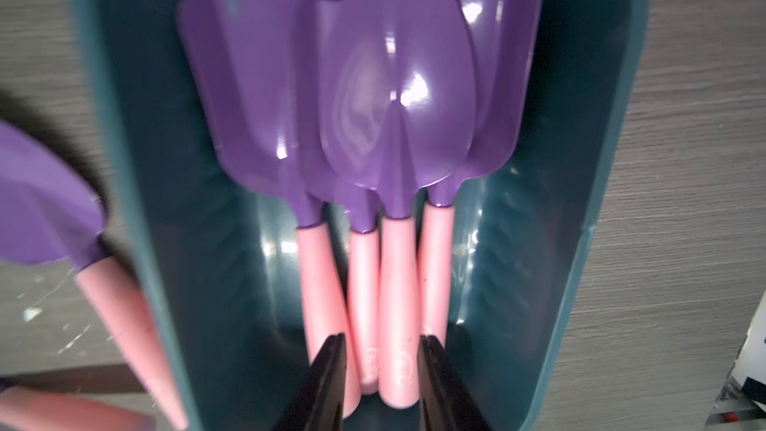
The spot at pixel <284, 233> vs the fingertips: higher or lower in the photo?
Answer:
higher
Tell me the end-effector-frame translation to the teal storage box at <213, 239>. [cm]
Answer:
8.4 to the left, then 0.8 up, then 4.7 forward
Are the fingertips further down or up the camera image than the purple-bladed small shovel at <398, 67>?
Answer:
down
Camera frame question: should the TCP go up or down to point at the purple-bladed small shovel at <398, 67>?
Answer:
up
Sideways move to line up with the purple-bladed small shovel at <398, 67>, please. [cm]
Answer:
0.3 to the right
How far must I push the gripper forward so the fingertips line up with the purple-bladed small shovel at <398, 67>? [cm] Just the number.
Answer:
5.4
